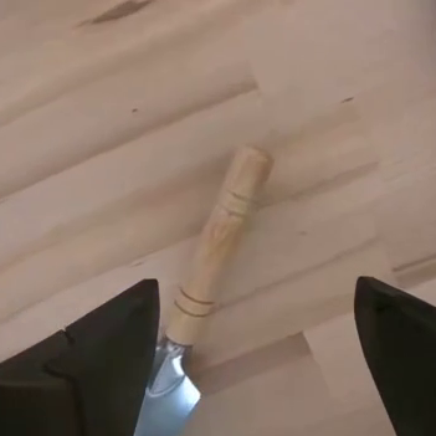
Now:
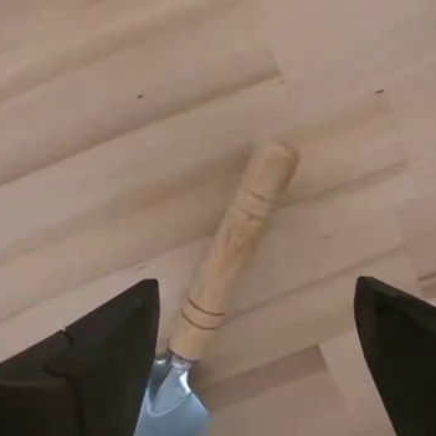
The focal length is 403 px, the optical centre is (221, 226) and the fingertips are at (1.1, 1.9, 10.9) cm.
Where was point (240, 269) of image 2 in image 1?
[224, 261]
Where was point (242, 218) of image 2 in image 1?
[224, 215]
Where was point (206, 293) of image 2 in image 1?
[195, 283]
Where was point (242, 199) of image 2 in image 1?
[224, 199]
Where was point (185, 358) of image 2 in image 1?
[179, 343]
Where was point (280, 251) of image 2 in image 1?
[262, 245]
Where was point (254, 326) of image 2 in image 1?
[242, 314]
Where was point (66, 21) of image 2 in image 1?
[70, 48]
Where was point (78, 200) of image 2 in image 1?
[81, 204]
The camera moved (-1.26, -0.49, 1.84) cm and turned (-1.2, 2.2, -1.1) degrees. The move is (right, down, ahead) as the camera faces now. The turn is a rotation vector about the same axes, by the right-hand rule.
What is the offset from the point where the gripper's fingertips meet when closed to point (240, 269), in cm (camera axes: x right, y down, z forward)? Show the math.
Match in image 1: (224, 261)
Lens distortion: small
Corrected for the turn = (224, 261) rotated by (1.2, -2.2, 1.1) degrees = (208, 252)
Shift in x = 208 - 240 = -32 px
Pixels from centre = 208 - 221 = -13 px
Depth = (focal length × move right - pixels from centre × move ahead) / shift = (403 × (-1.26) - (-13) × 1.84) / (-32) = (-507.78 - (-23.92)) / (-32) = -483.86 / (-32) = 15.1 cm
Right of the camera = (x - centre x) × depth / focal length = (240 - 221) × 15.1 / 403 = 0.7 cm
Down from the camera = (y - centre y) × depth / focal length = (269 - 226) × 15.1 / 403 = 1.6 cm
From the fingertips = (right, down, depth) - fingertips = (0.7, 1.6, 15.1) - (1.1, 1.9, 10.9) = (-0.4, -0.3, 4.2) cm
Would the fingertips close on that exact spot? no
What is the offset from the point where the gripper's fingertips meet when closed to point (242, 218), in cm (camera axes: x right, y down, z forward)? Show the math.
Match in image 1: (224, 215)
Lens distortion: small
Corrected for the turn = (224, 215) rotated by (1.2, -2.2, 1.1) degrees = (209, 206)
Shift in x = 209 - 242 = -33 px
Pixels from centre = 209 - 221 = -12 px
Depth = (focal length × move right - pixels from centre × move ahead) / shift = (403 × (-1.26) - (-12) × 1.84) / (-33) = (-507.78 - (-22.08)) / (-33) = -485.7 / (-33) = 14.7 cm
Right of the camera = (x - centre x) × depth / focal length = (242 - 221) × 14.7 / 403 = 0.8 cm
Down from the camera = (y - centre y) × depth / focal length = (218 - 226) × 14.7 / 403 = -0.3 cm
From the fingertips = (right, down, depth) - fingertips = (0.8, -0.3, 14.7) - (1.1, 1.9, 10.9) = (-0.3, -2.2, 3.8) cm
Would the fingertips close on that exact spot? no
